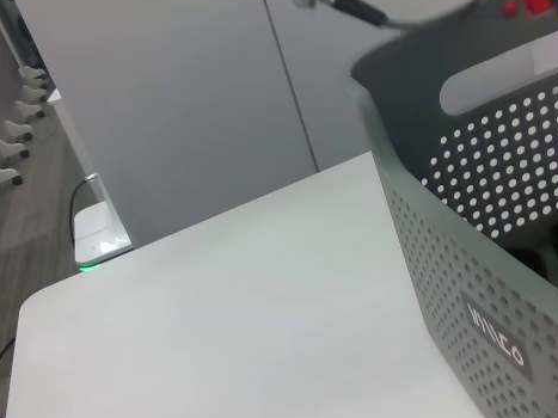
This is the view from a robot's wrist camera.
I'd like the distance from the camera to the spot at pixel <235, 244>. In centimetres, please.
Maybe 67.1 centimetres.
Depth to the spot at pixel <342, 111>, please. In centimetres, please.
84.7 centimetres from the camera.
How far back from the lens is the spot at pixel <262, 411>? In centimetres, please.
I'd say 46.7 centimetres.
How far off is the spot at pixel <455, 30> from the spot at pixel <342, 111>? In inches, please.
Somewhere around 16.2 inches.
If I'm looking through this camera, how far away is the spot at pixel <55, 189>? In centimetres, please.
I'd estimate 304.4 centimetres.
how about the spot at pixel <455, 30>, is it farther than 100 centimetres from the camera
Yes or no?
no
